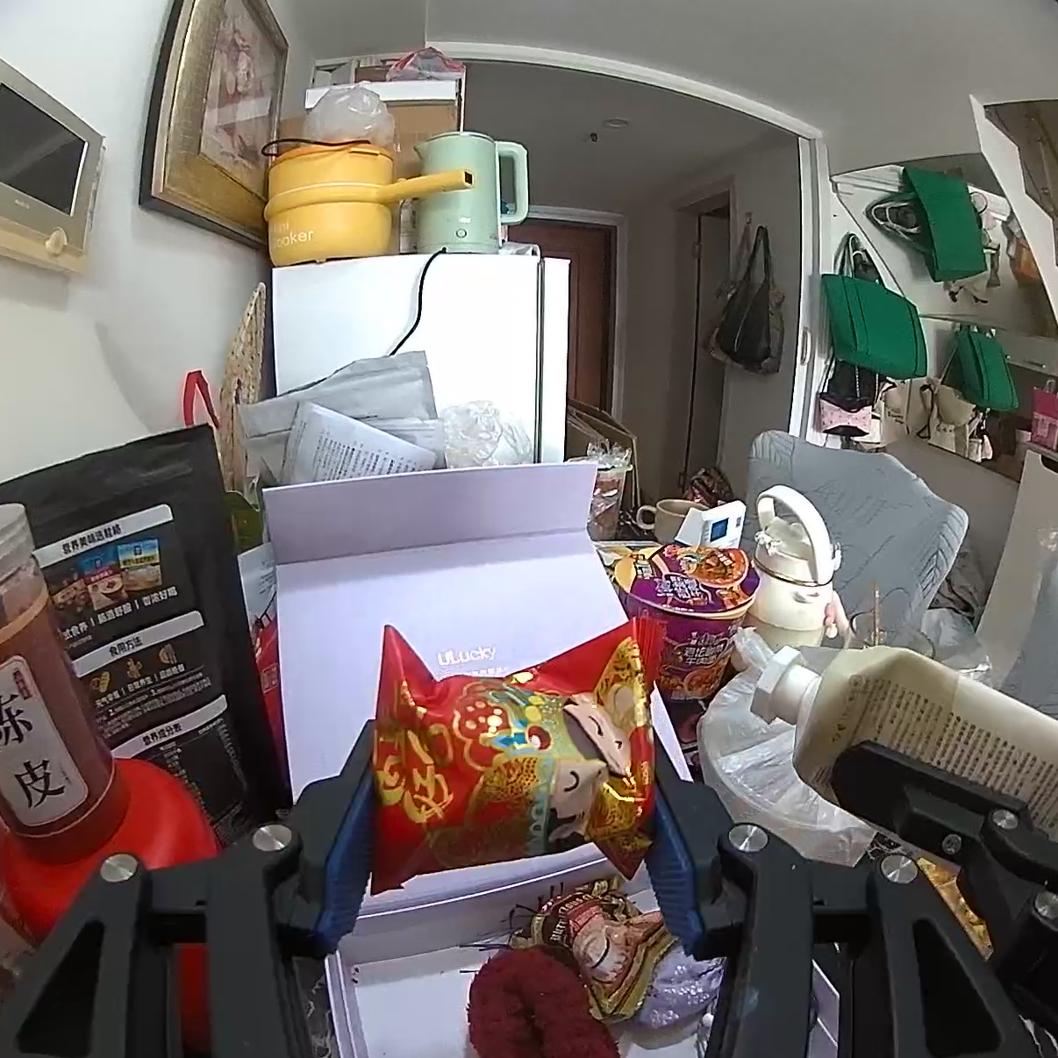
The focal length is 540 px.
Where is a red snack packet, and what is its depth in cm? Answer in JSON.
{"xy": [507, 764], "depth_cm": 8.4}
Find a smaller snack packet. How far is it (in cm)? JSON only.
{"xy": [604, 948], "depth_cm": 20.7}
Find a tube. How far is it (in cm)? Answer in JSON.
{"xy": [937, 720], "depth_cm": 9.1}
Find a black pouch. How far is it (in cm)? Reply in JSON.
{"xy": [139, 597], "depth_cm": 21.6}
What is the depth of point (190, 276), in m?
0.57
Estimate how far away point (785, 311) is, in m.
1.62
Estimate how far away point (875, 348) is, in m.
1.32
